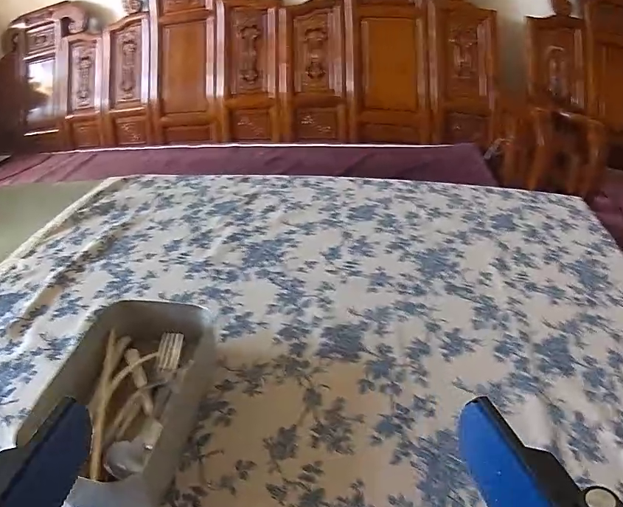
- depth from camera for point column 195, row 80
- 4.9 ft
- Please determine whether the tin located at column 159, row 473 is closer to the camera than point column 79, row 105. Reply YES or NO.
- YES
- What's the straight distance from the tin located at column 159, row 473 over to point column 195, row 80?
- 4.8 ft
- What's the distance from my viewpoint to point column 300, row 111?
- 4.8 ft
